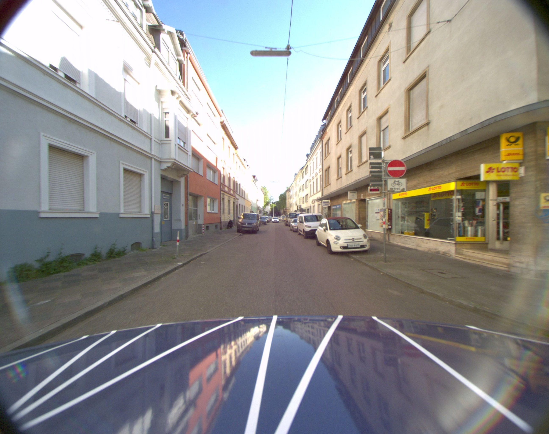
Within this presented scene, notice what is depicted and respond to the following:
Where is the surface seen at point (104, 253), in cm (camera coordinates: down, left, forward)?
(114, 578, 652)

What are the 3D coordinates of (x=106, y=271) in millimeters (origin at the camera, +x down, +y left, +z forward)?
(1546, 4973, 5668)

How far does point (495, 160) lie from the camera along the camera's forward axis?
5.19m

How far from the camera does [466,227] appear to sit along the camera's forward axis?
6.48 metres

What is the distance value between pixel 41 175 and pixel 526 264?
11919mm

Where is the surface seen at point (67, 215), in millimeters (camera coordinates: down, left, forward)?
(-101, 5992, 5536)

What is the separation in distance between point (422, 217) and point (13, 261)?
561 inches

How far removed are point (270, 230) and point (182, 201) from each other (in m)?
11.8

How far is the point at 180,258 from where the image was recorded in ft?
24.4

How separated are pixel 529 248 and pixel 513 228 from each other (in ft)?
1.74

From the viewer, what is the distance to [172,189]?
11577 millimetres

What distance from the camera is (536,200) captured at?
4.37m

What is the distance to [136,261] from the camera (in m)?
6.92

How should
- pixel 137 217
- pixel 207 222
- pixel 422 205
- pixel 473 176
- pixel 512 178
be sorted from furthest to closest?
pixel 207 222, pixel 422 205, pixel 137 217, pixel 473 176, pixel 512 178

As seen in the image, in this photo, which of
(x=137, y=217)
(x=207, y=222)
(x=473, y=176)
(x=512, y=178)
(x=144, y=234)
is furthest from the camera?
(x=207, y=222)

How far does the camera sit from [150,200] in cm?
889

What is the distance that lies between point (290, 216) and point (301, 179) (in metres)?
19.9

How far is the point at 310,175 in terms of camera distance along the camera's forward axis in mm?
34561

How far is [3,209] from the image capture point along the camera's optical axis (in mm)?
4145

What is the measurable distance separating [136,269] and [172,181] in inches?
255

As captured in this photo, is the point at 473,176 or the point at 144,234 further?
the point at 144,234

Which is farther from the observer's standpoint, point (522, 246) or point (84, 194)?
point (84, 194)

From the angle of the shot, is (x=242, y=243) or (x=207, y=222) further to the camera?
(x=207, y=222)
